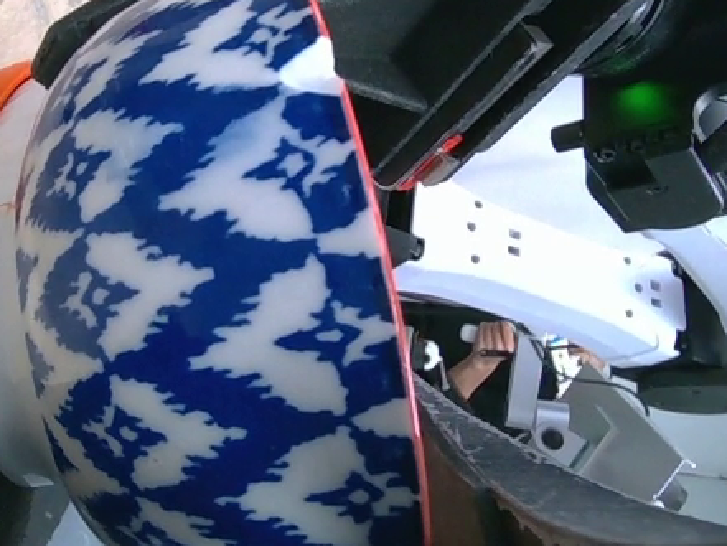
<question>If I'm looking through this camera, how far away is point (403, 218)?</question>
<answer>Somewhere near 39.0 centimetres.</answer>
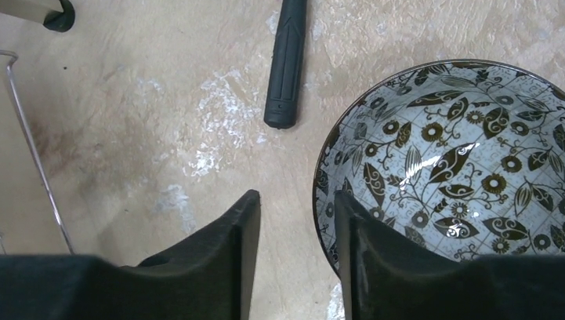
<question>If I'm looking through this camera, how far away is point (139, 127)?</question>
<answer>Somewhere near 23.5 centimetres.</answer>
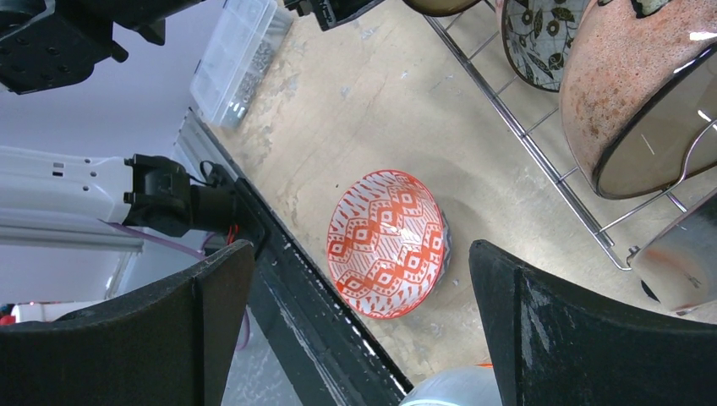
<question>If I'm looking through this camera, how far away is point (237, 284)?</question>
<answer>Somewhere near 13.0 centimetres.</answer>
